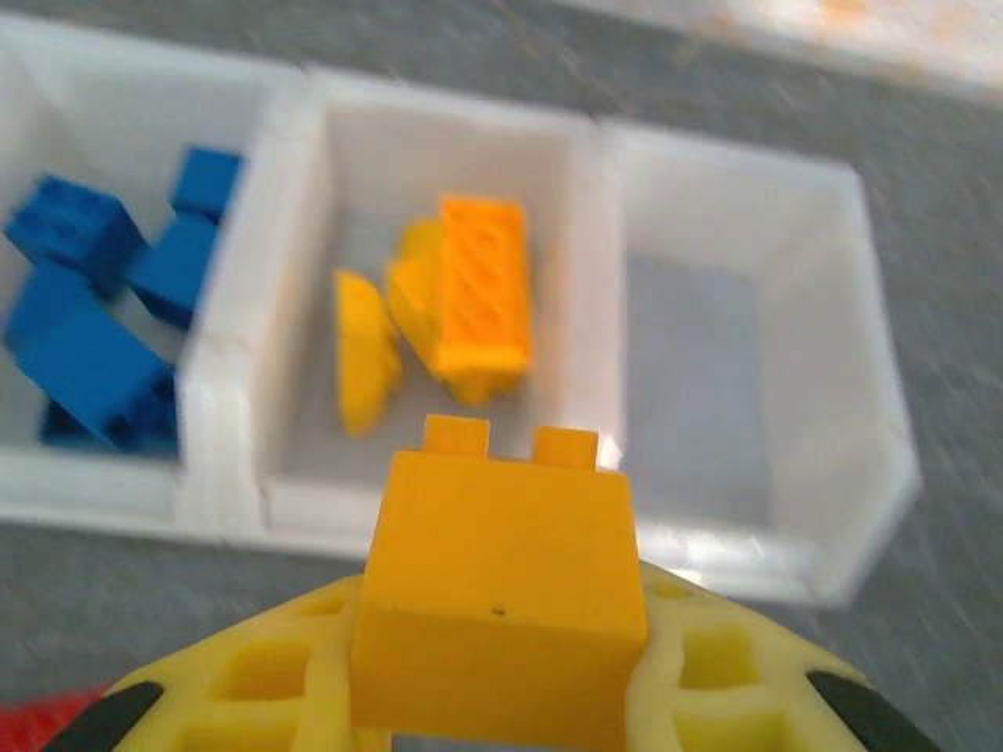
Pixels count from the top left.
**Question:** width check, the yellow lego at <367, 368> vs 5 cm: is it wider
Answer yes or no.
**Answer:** No.

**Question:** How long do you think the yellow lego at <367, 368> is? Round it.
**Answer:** It comes to about 6 cm.

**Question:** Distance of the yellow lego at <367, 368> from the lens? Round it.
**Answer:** 25 cm, roughly.

